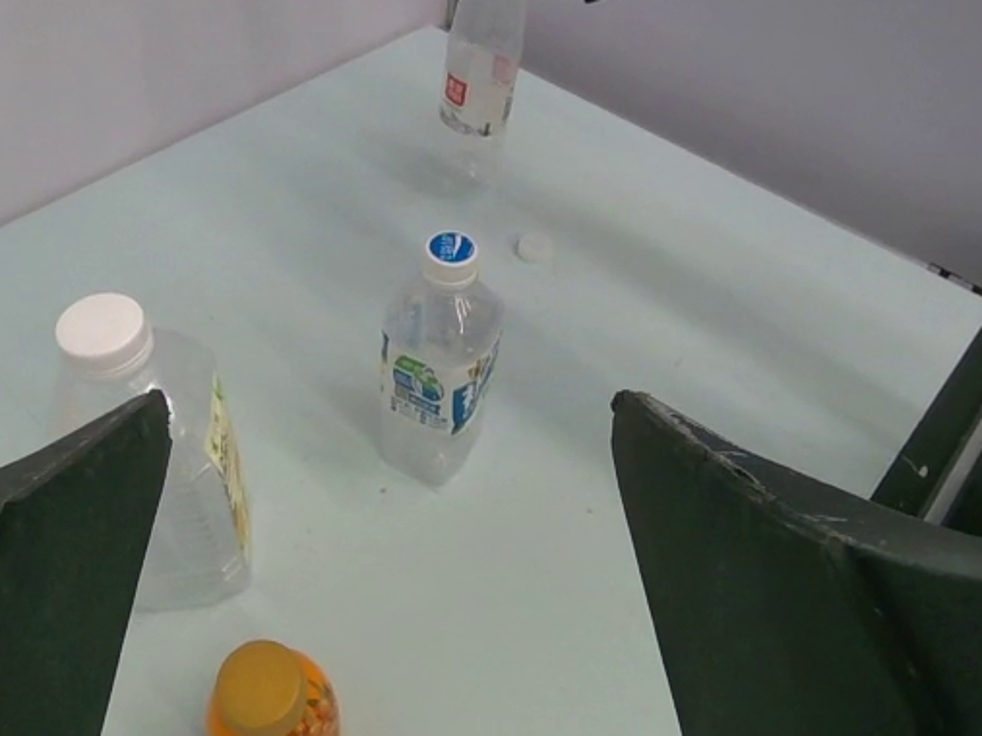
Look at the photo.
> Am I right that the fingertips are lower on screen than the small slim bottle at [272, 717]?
no
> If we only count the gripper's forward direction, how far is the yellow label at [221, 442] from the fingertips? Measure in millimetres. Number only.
121
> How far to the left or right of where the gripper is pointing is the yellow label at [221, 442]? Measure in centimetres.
left by 9.0
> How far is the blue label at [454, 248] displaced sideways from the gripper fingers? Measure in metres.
right by 0.033
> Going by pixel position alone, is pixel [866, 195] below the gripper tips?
no
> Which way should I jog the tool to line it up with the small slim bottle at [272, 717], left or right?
left
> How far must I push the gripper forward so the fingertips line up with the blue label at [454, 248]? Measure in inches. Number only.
8.3
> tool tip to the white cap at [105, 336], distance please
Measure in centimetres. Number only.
22.0
